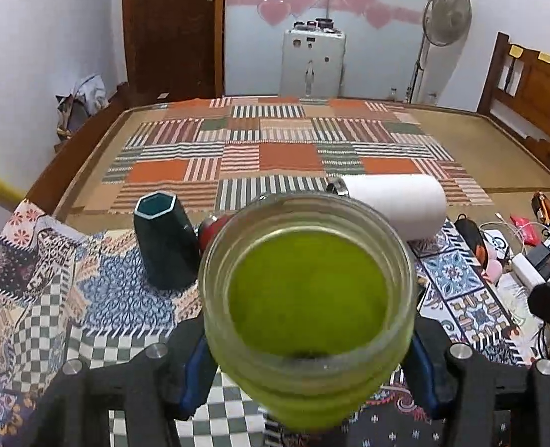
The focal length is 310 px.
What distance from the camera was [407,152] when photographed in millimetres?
943

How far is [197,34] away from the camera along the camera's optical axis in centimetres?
220.2

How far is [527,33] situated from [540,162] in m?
0.679

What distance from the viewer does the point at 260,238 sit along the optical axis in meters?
0.086

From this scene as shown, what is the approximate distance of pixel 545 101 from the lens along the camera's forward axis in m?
0.911

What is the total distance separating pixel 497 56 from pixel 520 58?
0.548 feet

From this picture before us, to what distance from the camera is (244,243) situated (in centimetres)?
8.4

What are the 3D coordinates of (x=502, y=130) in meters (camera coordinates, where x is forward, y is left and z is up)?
(1.238, -1.183, 0.488)

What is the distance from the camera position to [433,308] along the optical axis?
0.948 ft

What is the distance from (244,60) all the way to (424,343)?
2176 millimetres

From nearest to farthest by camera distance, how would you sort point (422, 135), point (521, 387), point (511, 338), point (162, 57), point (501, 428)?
point (521, 387) < point (501, 428) < point (511, 338) < point (422, 135) < point (162, 57)

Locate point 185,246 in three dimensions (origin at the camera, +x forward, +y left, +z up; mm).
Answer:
(304, 91, -23)

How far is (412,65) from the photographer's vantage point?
6.412 ft

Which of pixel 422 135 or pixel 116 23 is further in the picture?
pixel 116 23

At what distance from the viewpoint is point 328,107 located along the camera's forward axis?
1217mm

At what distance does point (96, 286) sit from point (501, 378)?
14.68 inches

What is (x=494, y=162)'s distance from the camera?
3.140 feet

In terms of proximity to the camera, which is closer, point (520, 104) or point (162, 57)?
point (520, 104)

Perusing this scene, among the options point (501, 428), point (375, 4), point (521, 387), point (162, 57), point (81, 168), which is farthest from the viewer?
point (162, 57)

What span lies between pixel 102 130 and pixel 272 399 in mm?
1209

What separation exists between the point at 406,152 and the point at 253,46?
1.451 metres

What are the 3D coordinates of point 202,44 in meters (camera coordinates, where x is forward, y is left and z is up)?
(2.264, 0.662, 1.514)

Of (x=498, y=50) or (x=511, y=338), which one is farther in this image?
(x=498, y=50)
